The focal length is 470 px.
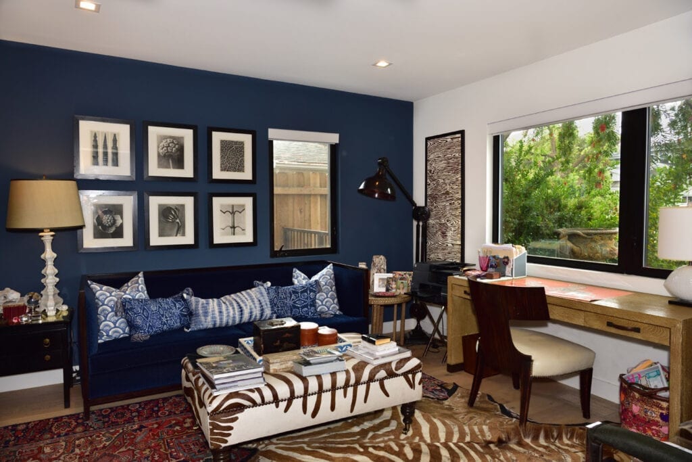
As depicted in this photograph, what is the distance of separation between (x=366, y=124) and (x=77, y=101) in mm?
2550

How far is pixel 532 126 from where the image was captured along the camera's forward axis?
3.75 metres

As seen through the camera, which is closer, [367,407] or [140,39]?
[367,407]

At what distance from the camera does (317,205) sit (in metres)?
4.56

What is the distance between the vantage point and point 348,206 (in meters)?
4.65

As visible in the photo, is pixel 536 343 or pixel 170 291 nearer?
pixel 536 343

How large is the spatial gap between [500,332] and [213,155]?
2.66 meters

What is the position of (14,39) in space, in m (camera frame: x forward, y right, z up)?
(3.20, -2.27, 1.31)

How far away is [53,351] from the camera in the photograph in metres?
2.98

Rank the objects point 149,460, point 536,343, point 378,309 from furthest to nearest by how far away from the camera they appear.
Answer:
point 378,309 > point 536,343 > point 149,460

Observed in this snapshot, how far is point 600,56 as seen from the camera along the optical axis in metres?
3.23

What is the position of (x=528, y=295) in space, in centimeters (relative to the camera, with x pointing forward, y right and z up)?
(264, 103, -36)

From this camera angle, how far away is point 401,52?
136 inches

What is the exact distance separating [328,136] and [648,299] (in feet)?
9.57

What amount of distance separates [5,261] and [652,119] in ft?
14.7

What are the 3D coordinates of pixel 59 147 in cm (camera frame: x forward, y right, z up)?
(341, -209, 61)

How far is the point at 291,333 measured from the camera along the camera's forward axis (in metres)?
2.59

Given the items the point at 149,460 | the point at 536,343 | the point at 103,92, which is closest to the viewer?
the point at 149,460

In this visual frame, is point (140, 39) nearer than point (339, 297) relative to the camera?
Yes

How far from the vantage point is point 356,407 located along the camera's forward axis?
97.0 inches

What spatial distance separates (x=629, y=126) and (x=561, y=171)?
61 cm

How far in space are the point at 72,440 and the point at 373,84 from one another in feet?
11.6

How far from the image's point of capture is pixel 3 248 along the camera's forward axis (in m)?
3.27
